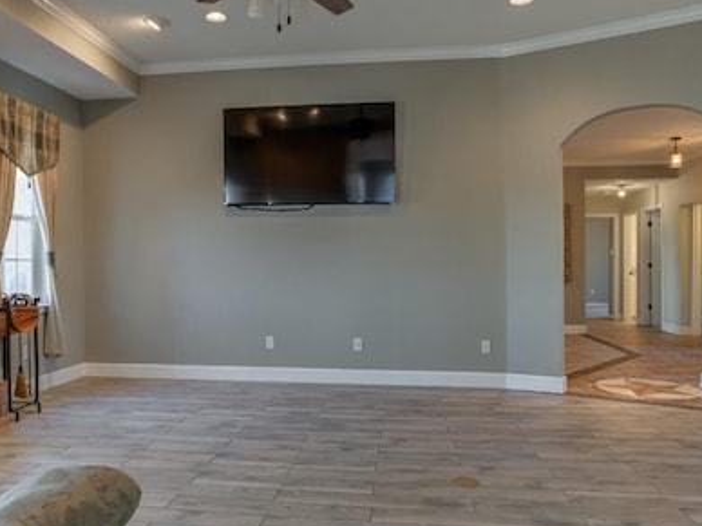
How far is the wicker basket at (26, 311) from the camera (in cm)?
441.8
